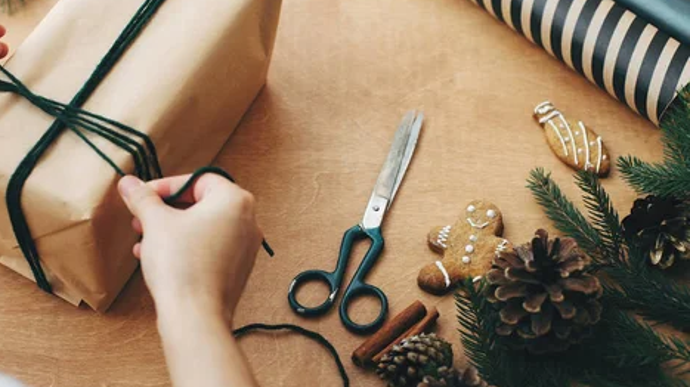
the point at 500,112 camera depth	108.8 centimeters.
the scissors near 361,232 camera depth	102.8 centimeters.
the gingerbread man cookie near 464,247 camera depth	100.2 centimeters.
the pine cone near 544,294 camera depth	92.3 centimeters.
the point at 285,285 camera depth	101.6 centimeters.
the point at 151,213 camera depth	87.2 centimeters.
